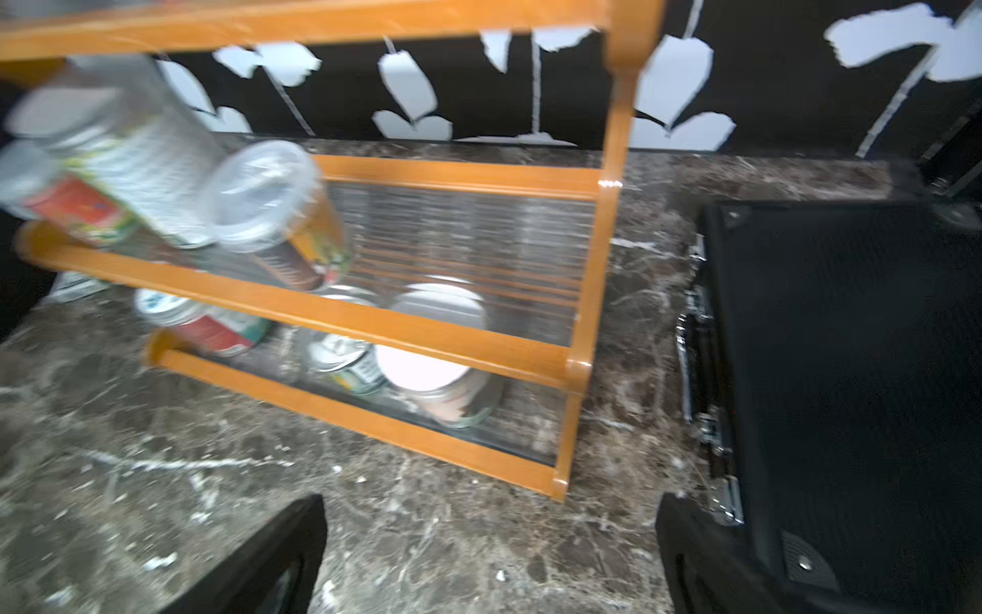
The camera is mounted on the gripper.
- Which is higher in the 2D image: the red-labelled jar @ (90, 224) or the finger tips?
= The red-labelled jar @ (90, 224).
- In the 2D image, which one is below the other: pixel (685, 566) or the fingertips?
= Pixel (685, 566).
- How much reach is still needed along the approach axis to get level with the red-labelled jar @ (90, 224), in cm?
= 22.2
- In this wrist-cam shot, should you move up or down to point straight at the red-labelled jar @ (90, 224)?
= up
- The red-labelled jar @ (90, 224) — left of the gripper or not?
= Yes.
